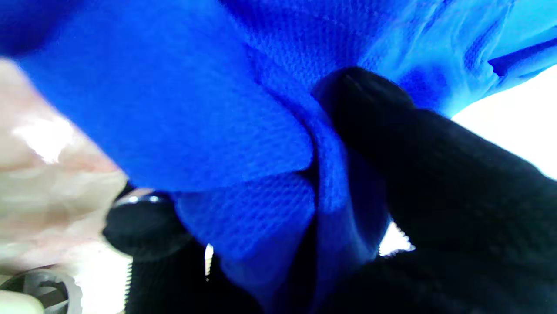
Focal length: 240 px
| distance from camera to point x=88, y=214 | 13.5 cm |
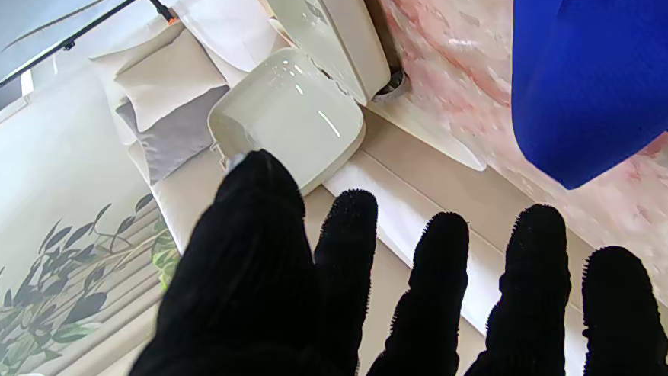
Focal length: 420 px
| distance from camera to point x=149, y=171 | 69.7 cm |
